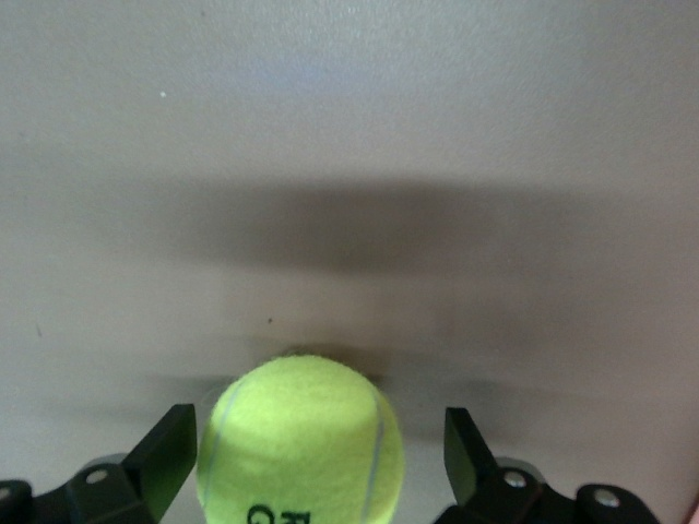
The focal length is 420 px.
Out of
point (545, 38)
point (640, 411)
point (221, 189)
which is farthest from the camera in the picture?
point (640, 411)

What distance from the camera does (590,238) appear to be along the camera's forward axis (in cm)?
14.0

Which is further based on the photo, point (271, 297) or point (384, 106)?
point (271, 297)

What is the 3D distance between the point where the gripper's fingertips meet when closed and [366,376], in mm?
23

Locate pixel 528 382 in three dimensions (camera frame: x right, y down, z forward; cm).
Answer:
(6.7, 4.6, 16.1)

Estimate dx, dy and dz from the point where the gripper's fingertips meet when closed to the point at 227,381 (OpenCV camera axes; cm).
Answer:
(-3.9, -1.3, 0.5)

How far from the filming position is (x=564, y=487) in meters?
0.178

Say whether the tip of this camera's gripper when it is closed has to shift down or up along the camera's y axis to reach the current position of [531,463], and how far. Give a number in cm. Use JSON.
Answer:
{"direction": "down", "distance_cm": 2.3}

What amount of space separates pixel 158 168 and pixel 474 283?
11.4 cm

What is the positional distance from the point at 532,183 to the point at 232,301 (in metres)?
0.111

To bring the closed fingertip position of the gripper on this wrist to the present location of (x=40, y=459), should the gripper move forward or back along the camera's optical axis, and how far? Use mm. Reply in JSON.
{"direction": "forward", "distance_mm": 27}

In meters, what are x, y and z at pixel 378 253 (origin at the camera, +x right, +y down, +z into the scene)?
(0.009, -0.003, 0.146)

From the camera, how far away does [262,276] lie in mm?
152

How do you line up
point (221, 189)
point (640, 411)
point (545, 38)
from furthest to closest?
point (640, 411) → point (221, 189) → point (545, 38)

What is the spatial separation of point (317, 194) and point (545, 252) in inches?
3.12

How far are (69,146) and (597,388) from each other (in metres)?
0.207

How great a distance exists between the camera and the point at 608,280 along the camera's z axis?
144mm

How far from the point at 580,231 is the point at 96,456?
0.718 ft

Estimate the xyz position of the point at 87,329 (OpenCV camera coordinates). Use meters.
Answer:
(-0.103, 0.026, 0.164)

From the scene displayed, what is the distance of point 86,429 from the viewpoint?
7.19 inches

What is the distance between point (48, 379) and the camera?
0.571 feet

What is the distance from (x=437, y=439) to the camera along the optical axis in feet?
0.568

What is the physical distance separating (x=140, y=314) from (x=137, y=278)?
0.049 ft

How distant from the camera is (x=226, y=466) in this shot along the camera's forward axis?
12.5cm

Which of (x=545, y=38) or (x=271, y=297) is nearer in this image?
(x=545, y=38)

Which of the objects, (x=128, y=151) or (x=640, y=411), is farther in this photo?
(x=640, y=411)

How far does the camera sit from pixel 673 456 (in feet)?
0.555
